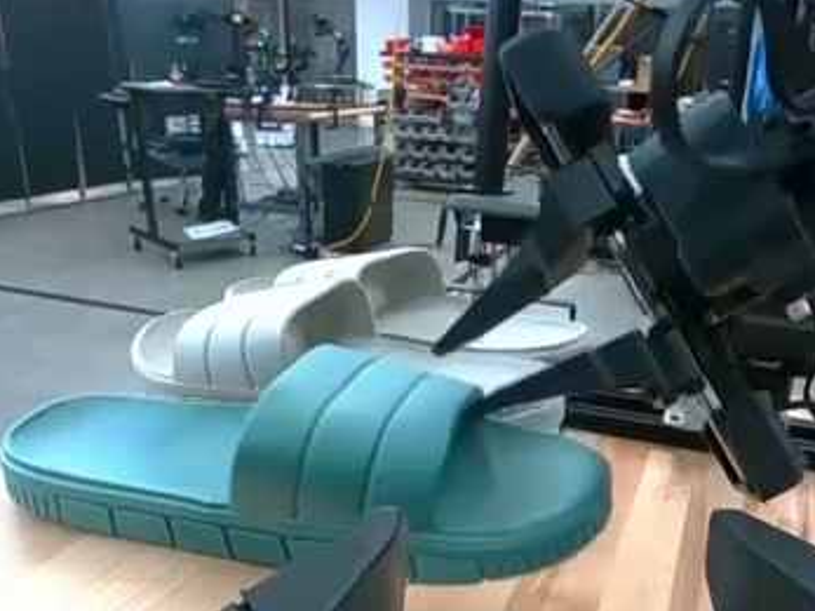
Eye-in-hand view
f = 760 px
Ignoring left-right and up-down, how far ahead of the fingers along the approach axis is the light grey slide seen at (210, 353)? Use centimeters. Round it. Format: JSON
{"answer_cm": 28}
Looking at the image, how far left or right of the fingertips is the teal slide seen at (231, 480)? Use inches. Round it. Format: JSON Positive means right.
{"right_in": -4}
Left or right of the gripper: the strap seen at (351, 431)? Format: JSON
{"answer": "left"}
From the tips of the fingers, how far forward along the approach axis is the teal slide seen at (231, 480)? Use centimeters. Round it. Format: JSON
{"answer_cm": 16}
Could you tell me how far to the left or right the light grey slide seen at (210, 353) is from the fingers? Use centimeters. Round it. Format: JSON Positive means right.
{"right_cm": -15}
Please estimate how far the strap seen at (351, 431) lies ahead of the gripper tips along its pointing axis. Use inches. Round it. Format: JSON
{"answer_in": 7}
